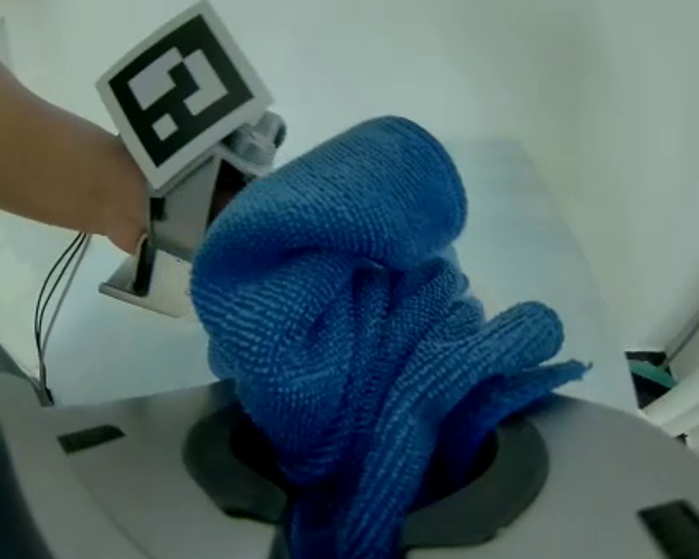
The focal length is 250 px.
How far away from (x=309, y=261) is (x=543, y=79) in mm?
503

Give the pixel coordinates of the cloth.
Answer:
(330, 292)

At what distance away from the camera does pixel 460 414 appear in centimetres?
6.8

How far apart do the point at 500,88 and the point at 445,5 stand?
0.173 m

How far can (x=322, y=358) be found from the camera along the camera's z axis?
0.067 metres

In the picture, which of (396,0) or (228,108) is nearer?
(228,108)

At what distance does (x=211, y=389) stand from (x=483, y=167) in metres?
0.420

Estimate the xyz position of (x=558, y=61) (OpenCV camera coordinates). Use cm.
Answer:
(34.4, -34.2, 23.0)

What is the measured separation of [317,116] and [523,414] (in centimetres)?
57.7

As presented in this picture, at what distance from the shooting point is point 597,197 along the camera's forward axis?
0.350 meters

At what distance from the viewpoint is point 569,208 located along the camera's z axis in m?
0.389

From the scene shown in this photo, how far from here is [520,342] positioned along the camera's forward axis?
0.063 meters

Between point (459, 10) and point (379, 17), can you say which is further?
point (379, 17)

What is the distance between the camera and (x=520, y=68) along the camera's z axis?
26.8 cm

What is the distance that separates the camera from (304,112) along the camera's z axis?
0.469 m

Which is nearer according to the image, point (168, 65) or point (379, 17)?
point (168, 65)

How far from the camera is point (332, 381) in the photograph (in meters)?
0.068

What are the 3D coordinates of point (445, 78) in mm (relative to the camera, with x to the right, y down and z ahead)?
(169, -350, 331)
